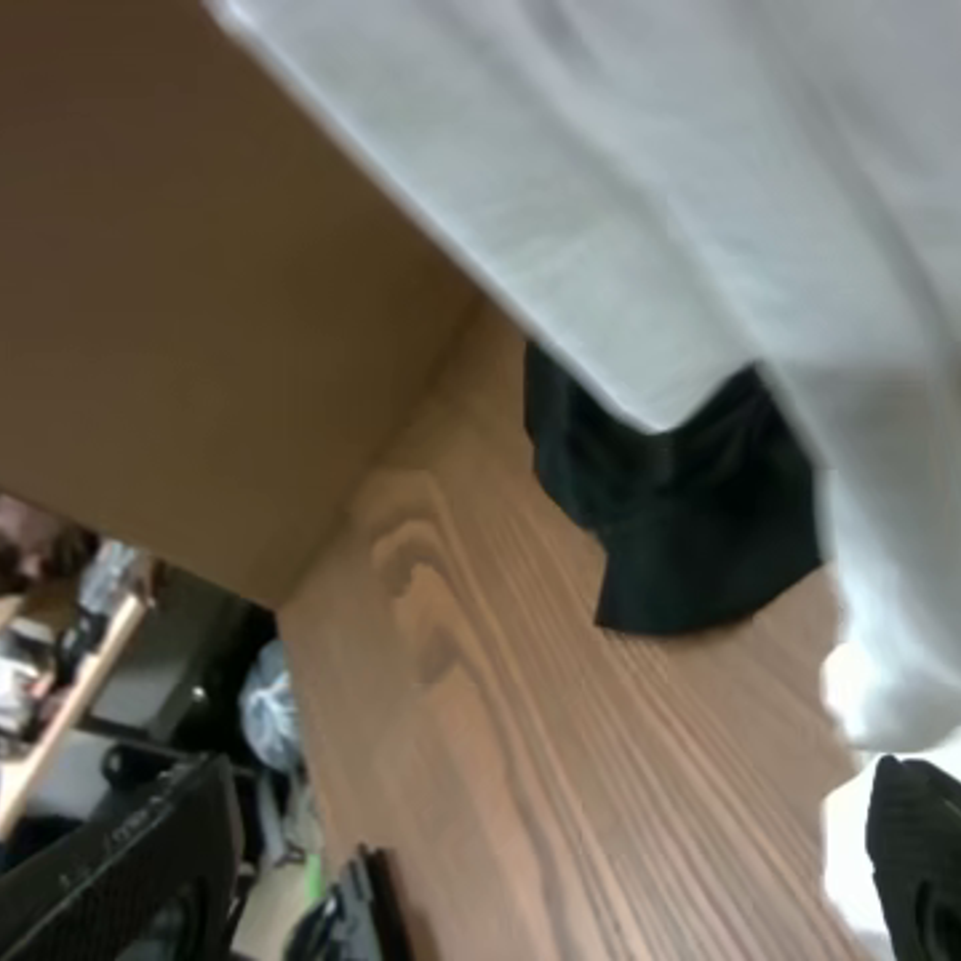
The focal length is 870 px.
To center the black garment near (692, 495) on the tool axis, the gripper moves 0.058 meters to the right and 0.117 meters down.
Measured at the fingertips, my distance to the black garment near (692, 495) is 0.348 meters.
